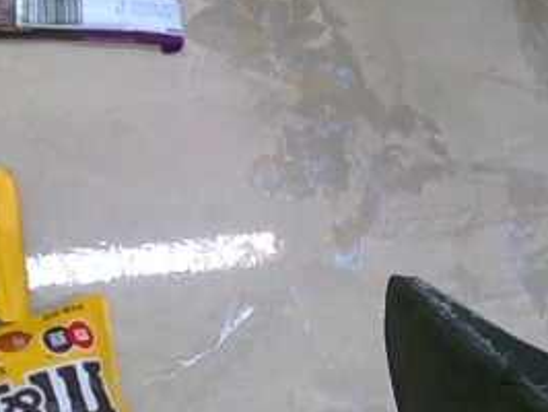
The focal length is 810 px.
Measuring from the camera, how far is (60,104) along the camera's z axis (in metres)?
0.361

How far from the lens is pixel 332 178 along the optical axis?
0.418 m

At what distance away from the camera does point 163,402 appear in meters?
0.348

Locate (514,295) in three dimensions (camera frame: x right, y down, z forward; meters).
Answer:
(0.129, 0.048, 0.451)

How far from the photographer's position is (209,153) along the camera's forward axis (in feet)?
1.277

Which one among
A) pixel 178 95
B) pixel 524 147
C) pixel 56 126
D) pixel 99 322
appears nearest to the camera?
pixel 99 322

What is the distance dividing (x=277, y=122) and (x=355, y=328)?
0.109m

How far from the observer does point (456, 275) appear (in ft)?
1.434

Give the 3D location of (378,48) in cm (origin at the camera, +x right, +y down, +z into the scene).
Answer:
(5.8, -8.9, 45.5)

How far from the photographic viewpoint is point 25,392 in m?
0.296

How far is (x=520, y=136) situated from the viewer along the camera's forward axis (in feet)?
1.593

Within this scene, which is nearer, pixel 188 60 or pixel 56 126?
pixel 56 126

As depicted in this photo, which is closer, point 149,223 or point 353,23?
point 149,223

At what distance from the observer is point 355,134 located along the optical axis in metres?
0.431

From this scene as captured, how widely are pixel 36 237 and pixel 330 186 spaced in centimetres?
15.3

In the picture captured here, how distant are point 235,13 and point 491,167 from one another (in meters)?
0.171

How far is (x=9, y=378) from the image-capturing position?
29.7 cm

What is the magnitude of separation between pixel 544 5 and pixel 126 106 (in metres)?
0.298

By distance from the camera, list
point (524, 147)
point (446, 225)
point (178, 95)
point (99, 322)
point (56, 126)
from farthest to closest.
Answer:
point (524, 147) > point (446, 225) > point (178, 95) > point (56, 126) > point (99, 322)

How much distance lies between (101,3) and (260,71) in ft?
0.302

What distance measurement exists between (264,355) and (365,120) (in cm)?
14.1

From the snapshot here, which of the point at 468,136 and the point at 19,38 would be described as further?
the point at 468,136

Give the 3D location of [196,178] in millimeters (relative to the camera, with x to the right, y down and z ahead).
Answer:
(-37, -14, 383)
